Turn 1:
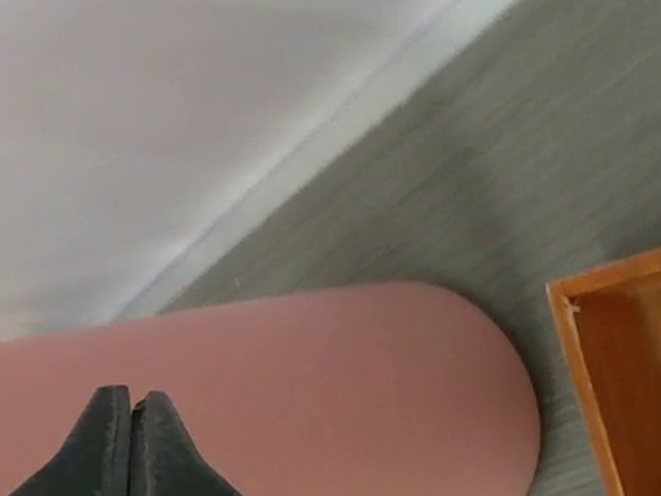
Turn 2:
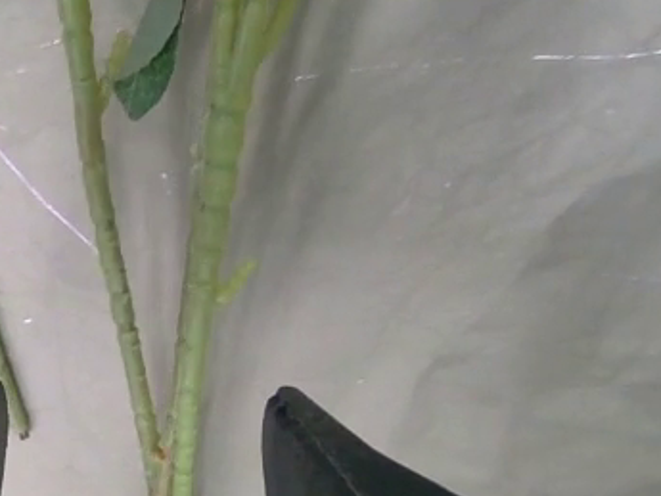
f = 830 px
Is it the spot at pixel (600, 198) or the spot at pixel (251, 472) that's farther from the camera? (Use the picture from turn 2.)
spot at pixel (251, 472)
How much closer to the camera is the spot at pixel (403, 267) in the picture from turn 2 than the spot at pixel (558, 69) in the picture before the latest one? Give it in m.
0.181
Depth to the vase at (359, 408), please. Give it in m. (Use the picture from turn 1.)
0.291
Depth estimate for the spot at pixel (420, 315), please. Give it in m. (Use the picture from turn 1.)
0.350
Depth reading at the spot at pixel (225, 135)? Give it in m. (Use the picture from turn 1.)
0.447
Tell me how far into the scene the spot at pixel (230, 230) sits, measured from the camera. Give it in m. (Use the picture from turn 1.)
0.515
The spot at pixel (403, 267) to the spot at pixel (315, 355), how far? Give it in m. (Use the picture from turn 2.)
0.031
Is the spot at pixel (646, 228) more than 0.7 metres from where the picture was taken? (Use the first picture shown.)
no
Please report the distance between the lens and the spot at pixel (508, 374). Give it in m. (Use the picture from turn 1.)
0.356
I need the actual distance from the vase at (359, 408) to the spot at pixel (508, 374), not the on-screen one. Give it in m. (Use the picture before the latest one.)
0.090
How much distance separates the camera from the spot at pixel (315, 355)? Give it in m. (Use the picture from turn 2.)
0.202
